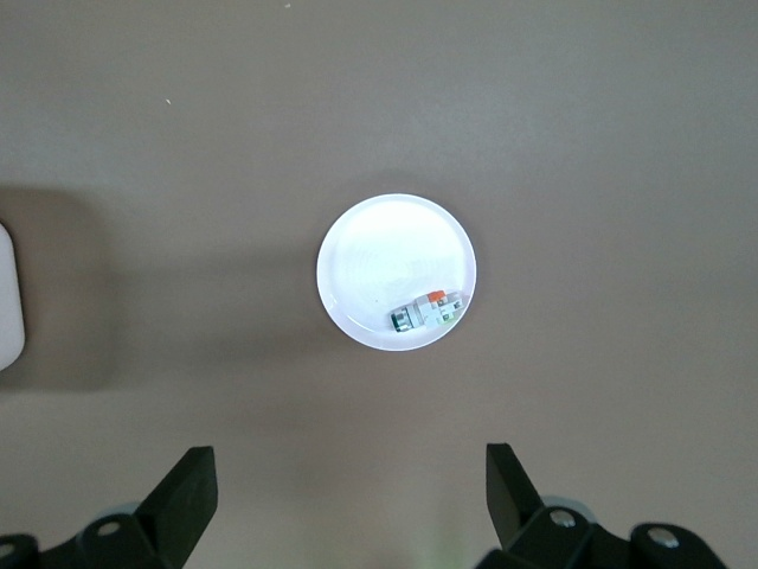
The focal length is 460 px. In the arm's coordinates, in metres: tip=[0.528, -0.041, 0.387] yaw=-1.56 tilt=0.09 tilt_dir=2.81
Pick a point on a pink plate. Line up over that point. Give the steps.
Pink plate: pixel (379, 267)
Spot straight below the gripper: (379, 271)
Gap right in the image: about 0.001 m
Gap up in the image: about 0.005 m
Image right, in the arm's axes = (cos(yaw), sin(yaw)) = (cos(-1.56), sin(-1.56)) = (0.011, -1.000)
Image up, in the arm's axes = (-sin(yaw), cos(yaw)) = (1.000, 0.011)
Move = gap right * image right + gap up * image up = 0.001 * (0.011, -1.000) + 0.005 * (1.000, 0.011) = (0.005, -0.001) m
Goal = tip + move = (0.528, -0.041) + (0.005, -0.001) = (0.533, -0.042) m
Length of the move = sqrt(0.005^2 + (-0.001)^2) = 0.005 m
Lined up before the move (within 0.02 m)? 0.005 < 0.02, so yes
